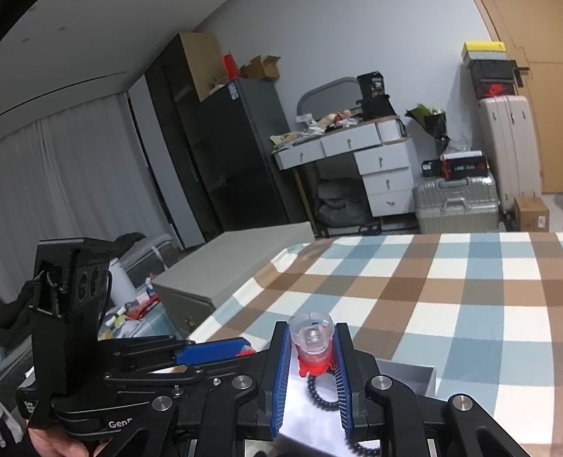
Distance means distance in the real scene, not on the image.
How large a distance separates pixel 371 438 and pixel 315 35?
247.2 centimetres

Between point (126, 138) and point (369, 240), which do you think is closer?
point (369, 240)

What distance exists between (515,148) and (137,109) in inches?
146.19

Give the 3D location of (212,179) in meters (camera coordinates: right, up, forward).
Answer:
(-0.688, 0.490, 2.577)

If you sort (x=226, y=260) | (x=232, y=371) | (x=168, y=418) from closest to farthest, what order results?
(x=168, y=418)
(x=232, y=371)
(x=226, y=260)

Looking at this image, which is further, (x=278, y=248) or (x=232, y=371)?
(x=278, y=248)

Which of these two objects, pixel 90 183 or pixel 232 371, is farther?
pixel 90 183

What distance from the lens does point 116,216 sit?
9.720ft

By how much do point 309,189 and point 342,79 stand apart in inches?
37.87

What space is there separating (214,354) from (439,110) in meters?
1.90

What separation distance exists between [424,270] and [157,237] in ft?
6.40

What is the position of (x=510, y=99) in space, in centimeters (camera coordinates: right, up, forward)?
(116.9, 75.7, 90.6)

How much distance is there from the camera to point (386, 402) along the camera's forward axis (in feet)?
0.20

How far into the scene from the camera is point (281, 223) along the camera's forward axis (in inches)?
87.08

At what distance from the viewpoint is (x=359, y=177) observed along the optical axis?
2083 millimetres

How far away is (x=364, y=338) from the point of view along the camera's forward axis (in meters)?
0.31

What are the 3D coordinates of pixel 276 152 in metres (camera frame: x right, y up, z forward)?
(-0.048, 0.583, 1.989)

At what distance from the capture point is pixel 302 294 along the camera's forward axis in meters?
0.47

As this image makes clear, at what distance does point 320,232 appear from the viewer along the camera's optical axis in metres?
2.15

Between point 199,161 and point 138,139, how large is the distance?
1153mm

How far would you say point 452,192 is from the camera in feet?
3.81

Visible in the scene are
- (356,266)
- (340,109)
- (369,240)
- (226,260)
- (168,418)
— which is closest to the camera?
(168,418)

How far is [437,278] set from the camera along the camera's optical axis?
1.181 feet
